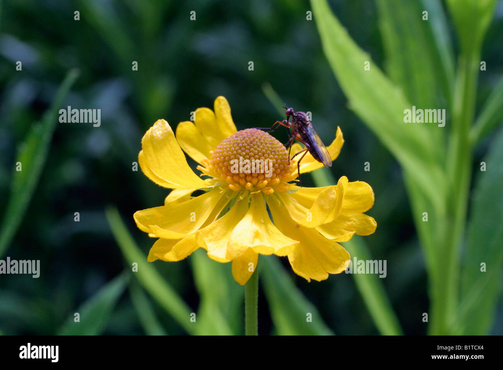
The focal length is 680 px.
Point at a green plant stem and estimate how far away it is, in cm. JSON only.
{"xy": [455, 196], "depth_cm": 13.3}
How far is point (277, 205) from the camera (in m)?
0.11
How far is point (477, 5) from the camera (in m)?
0.12
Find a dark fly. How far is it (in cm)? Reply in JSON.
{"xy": [303, 137], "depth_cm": 10.8}
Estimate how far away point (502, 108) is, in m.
0.12
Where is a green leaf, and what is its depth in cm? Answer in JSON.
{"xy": [149, 273], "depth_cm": 15.2}
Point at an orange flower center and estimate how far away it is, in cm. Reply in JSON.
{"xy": [252, 162], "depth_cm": 10.8}
